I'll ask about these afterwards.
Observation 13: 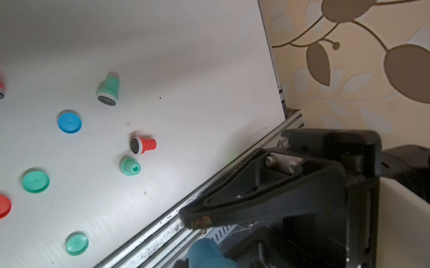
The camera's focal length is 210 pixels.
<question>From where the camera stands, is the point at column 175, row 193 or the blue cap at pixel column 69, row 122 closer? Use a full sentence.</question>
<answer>The blue cap at pixel column 69, row 122 is closer to the camera.</answer>
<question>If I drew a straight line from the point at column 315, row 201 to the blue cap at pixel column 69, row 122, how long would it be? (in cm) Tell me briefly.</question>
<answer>I get 31.0 cm.</answer>
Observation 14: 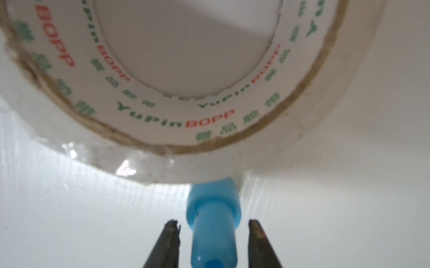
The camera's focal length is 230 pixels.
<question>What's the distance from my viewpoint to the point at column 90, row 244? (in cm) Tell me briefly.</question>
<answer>I'd estimate 12.9 cm.</answer>
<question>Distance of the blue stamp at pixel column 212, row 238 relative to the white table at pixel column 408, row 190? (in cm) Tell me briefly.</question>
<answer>Just about 11.5 cm.</answer>
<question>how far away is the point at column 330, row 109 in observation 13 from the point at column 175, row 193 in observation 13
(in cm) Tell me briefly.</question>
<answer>Around 47.9 cm.</answer>
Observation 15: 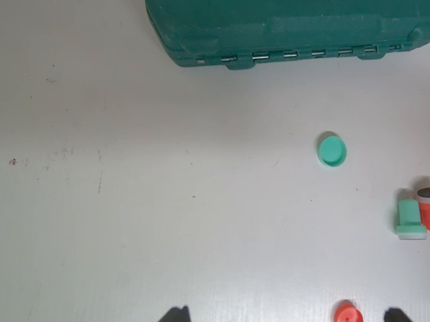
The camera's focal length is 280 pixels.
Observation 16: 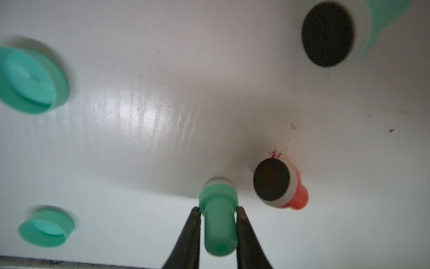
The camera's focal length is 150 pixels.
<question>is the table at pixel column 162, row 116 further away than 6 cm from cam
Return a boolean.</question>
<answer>true</answer>
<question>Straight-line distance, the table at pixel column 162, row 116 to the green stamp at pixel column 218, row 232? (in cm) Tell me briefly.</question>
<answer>My estimate is 6.4 cm.</answer>
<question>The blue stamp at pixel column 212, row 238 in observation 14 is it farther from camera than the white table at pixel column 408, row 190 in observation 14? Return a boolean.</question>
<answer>false</answer>
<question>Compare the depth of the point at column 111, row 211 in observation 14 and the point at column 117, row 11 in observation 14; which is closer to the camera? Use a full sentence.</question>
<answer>The point at column 117, row 11 in observation 14 is in front.</answer>
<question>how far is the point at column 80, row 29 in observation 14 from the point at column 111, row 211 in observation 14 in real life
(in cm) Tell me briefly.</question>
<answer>Just about 8.6 cm.</answer>
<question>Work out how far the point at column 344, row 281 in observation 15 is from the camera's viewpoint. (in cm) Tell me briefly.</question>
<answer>Roughly 23.7 cm.</answer>
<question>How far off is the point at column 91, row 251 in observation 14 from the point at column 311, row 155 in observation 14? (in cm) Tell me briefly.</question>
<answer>Just about 12.8 cm.</answer>
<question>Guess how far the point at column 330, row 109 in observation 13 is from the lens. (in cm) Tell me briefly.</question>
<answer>Close to 59.5 cm.</answer>
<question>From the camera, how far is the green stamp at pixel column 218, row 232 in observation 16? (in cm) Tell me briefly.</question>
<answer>7.5 cm or so.</answer>
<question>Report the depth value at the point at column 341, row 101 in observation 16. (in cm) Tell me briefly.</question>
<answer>About 9.4 cm from the camera.</answer>
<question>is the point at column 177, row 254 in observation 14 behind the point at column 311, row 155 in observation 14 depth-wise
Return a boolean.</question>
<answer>false</answer>
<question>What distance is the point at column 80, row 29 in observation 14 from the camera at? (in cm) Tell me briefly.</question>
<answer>It's roughly 7.5 cm from the lens.</answer>
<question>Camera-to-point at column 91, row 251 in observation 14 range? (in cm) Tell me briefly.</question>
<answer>Depth: 13.1 cm.</answer>
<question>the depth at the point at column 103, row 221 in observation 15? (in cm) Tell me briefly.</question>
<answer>Maybe 24.4 cm.</answer>
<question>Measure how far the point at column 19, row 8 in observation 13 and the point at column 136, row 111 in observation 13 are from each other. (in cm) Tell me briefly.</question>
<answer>Roughly 16.9 cm in a straight line.</answer>
